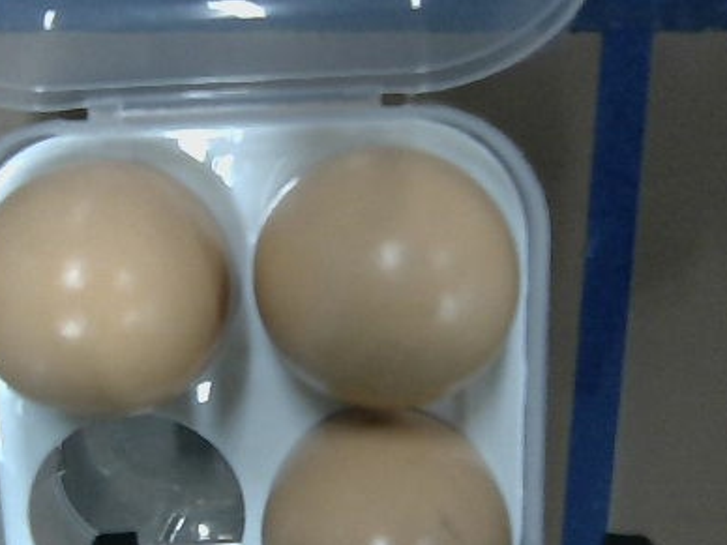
Prompt: Let me know the depth of the point at column 79, row 10. No need to be exact. Reply in plain English.
Response: I'd estimate 163 millimetres.

Prompt: Distance from the point at column 480, row 105 to the point at column 8, row 72? No need to be exact. Reply in plain English.
Response: My estimate is 93 millimetres.

Prompt: Q: distance between the point at column 281, row 306 and the point at column 79, row 10? No need to be exact. Reply in plain English.
Response: Best guess: 78 millimetres.

Prompt: What distance separates the point at column 281, row 306 from the camera? No need to be exact. Reply in plain English.
Response: That's 129 millimetres.

Prompt: Along the viewing direction, how far away is the point at column 21, row 491? No need to be exact. Reply in plain English.
Response: I'd estimate 157 millimetres.

Prompt: Depth reading at the point at column 542, row 347? No need to be exact. Reply in plain English.
Response: The point at column 542, row 347 sits about 184 millimetres away.

Prompt: Estimate how far from the lens the point at column 394, row 347 is. No need to be exact. Reply in plain English.
Response: Roughly 126 millimetres from the viewpoint.

Prompt: what depth is the point at column 8, row 72 at
No need to be exact. Reply in plain English.
Response: Looks like 164 millimetres.

